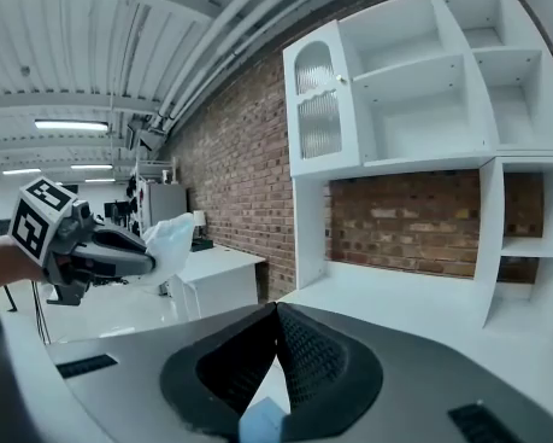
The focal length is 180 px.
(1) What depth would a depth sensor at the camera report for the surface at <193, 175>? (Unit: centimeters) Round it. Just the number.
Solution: 235
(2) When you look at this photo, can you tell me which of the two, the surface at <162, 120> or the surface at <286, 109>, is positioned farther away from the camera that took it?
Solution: surface at <162, 120>
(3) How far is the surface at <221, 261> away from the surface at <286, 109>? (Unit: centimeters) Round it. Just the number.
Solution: 123
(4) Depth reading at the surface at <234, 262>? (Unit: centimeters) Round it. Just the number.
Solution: 135
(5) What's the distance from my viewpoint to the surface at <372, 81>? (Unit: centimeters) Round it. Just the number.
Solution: 52
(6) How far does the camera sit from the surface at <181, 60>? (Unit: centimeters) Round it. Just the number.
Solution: 161
